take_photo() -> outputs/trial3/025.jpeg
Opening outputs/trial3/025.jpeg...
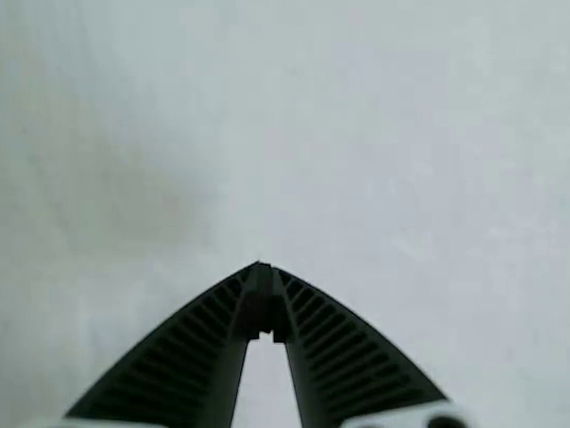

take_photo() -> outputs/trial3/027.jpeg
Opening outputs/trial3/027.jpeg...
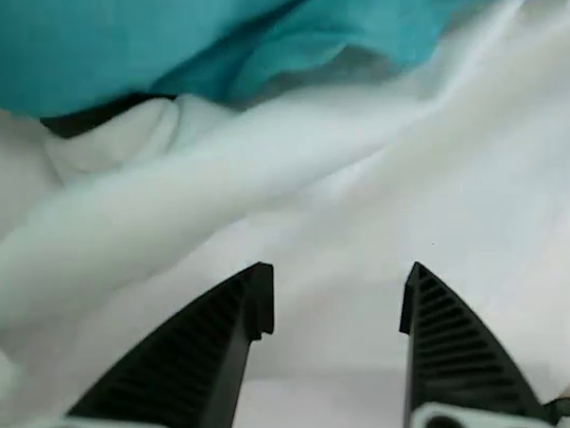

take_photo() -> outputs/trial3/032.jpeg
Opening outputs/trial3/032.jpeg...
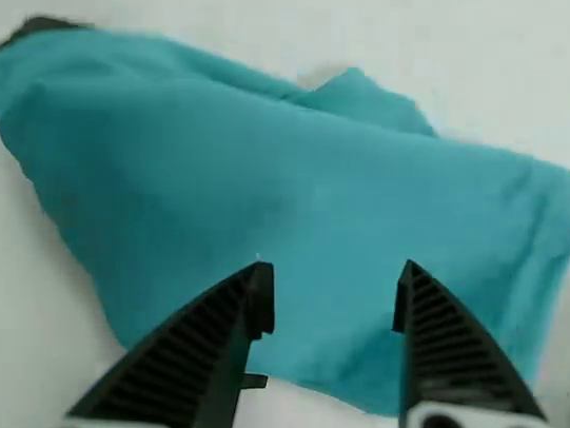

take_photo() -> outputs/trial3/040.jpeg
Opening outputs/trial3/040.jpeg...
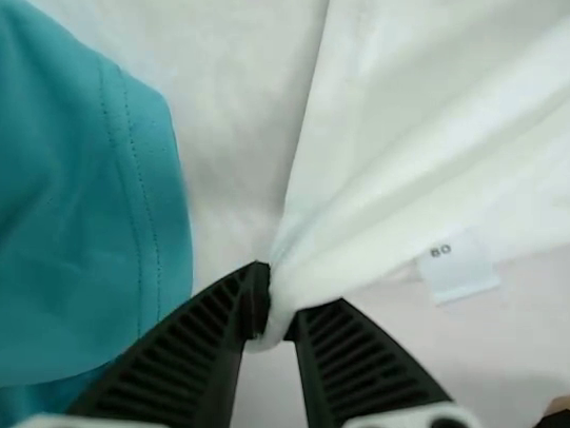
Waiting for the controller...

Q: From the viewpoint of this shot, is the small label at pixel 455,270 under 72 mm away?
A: no
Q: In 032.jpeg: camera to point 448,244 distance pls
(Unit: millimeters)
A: 228
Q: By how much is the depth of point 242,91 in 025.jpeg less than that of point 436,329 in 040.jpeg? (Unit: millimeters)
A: 35
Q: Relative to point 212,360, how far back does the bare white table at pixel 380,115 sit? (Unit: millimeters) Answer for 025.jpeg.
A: 62
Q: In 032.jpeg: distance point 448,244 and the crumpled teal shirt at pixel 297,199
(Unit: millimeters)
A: 76
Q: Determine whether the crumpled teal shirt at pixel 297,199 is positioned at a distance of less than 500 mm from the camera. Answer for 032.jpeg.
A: yes
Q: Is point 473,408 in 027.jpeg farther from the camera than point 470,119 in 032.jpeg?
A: no
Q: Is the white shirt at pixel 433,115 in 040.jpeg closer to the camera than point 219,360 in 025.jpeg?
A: no
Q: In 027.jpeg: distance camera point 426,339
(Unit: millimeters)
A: 99
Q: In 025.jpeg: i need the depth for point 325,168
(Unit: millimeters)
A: 161
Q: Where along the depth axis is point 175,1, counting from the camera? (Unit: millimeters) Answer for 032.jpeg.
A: 291
